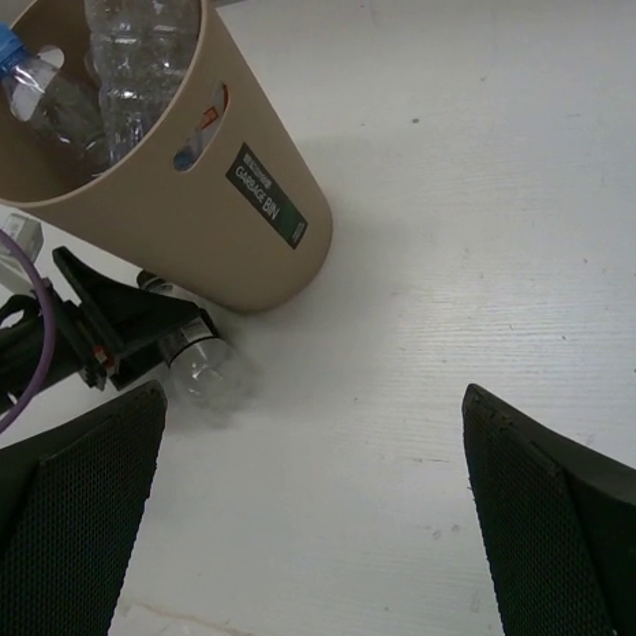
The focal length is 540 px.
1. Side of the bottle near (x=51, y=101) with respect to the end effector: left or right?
Left!
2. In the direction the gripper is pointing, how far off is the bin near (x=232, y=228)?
I'd say 225 millimeters.
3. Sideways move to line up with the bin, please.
About 70 millimeters to the left.
